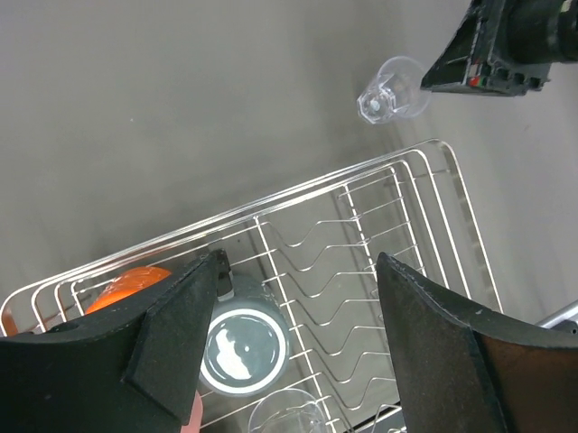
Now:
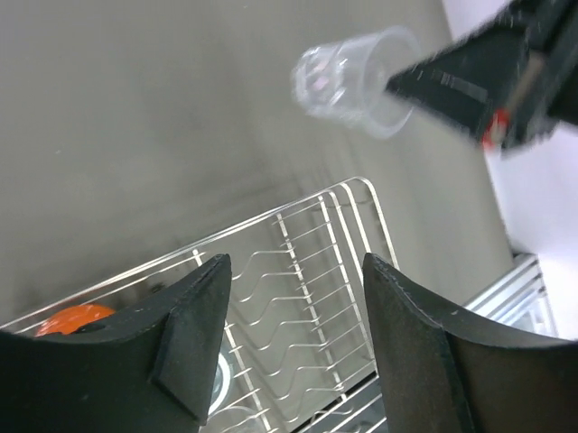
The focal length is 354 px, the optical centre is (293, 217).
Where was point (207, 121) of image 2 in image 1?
[272, 85]
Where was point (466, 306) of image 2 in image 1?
[570, 305]
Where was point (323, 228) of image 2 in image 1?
[395, 204]
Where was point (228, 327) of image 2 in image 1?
[288, 303]
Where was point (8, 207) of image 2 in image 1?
[86, 168]
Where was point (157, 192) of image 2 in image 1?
[221, 158]
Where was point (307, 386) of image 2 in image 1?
[373, 374]
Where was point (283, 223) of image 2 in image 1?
[350, 195]
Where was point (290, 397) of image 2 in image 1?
[353, 382]
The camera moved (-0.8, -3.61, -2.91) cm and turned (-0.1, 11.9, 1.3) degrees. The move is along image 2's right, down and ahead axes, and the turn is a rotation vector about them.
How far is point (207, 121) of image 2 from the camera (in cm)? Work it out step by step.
Match in image 1: (272, 85)
Lens distortion: small
With the camera's turn undone = (272, 85) rotated by (0.1, -11.9, -1.3) degrees = (193, 81)
Disparity in y = 81 - 121 = -40 px
Pixels from centre = 81 - 217 = -136 px
Depth = (focal length * move down - pixels from centre * move ahead) / disparity = (354 * (-3.61) - (-136) * (-2.91)) / (-40) = (-1277.94 - 395.76) / (-40) = -1673.7 / (-40) = 41.8 cm
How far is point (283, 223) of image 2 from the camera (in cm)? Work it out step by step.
Match in image 1: (350, 195)
Lens distortion: small
With the camera's turn undone = (350, 195) rotated by (0.1, -11.9, -1.3) degrees = (275, 194)
Disparity in y = 194 - 223 = -29 px
Pixels from centre = 194 - 217 = -23 px
Depth = (focal length * move down - pixels from centre * move ahead) / disparity = (354 * (-3.61) - (-23) * (-2.91)) / (-29) = (-1277.94 - 66.93) / (-29) = -1344.87 / (-29) = 46.4 cm
